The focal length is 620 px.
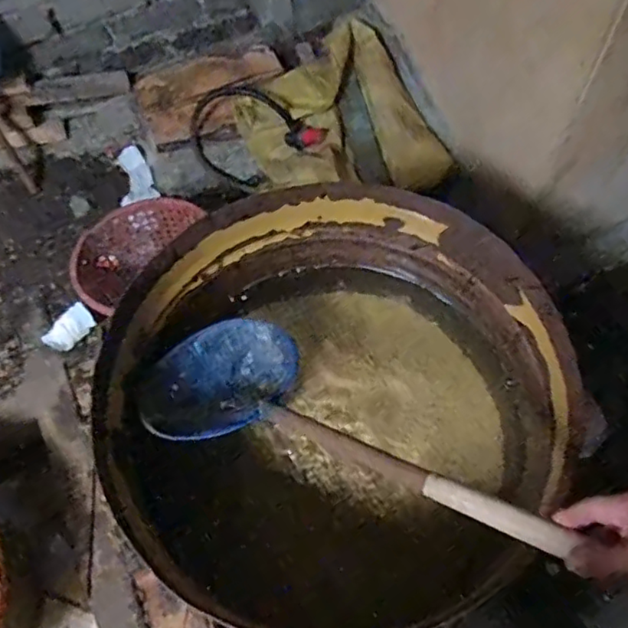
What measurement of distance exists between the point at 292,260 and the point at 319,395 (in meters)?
0.235

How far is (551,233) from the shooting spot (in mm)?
1539

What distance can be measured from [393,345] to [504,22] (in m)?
0.681

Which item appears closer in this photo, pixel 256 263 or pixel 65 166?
pixel 256 263

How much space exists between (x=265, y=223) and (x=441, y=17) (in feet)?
2.700

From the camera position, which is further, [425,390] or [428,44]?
[428,44]

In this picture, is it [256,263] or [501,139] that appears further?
[501,139]

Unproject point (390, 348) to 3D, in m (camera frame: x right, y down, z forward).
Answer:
(0.135, 0.060, 1.090)

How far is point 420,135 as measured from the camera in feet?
5.194

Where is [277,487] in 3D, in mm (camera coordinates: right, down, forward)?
(-53, 252, 896)

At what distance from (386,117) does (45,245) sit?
0.951 metres

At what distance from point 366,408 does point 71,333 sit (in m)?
0.761

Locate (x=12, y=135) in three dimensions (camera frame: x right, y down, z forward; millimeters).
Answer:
(-803, -475, 1642)

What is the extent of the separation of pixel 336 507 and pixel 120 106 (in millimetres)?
1303

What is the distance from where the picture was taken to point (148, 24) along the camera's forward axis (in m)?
1.570

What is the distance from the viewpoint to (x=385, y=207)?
0.903 m

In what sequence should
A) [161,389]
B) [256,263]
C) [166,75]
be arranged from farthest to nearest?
[166,75], [256,263], [161,389]

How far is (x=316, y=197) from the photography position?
2.961 ft

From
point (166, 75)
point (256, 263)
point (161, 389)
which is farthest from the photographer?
point (166, 75)

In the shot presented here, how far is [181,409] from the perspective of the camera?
892 mm

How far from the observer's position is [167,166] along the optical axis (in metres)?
1.582

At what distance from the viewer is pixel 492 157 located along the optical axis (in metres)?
1.525

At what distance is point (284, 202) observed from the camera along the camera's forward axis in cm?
91.0
